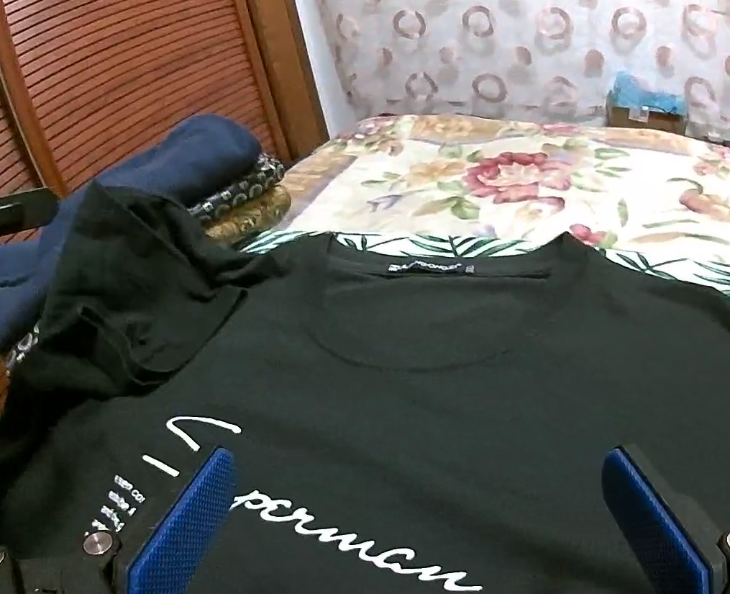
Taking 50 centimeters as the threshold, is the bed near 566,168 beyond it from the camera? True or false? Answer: True
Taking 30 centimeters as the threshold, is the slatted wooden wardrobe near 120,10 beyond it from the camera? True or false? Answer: True
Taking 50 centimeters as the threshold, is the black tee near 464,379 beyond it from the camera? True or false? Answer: False
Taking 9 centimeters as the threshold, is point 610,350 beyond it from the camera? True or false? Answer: True
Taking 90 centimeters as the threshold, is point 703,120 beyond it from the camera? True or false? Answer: True
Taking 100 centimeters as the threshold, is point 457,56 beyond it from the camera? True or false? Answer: True
